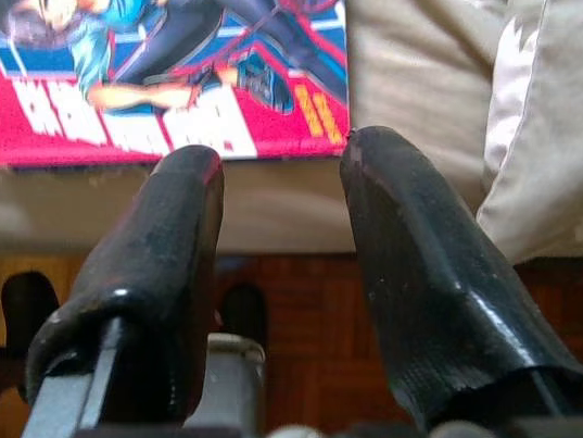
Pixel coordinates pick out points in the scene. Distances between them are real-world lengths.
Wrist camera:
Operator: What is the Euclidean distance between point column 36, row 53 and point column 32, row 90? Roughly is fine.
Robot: 2 centimeters.
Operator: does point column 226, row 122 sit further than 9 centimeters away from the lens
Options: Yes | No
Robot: Yes
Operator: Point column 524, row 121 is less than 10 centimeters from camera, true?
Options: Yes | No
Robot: No
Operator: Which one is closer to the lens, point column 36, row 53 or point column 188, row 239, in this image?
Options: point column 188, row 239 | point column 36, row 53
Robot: point column 188, row 239
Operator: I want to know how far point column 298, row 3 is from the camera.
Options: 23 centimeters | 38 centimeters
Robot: 23 centimeters
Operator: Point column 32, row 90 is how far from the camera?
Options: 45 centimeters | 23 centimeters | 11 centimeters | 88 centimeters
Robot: 23 centimeters
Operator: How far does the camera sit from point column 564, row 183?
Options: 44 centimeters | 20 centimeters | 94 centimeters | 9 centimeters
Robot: 20 centimeters
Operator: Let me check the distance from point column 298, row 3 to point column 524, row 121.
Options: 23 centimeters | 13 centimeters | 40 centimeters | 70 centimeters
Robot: 13 centimeters
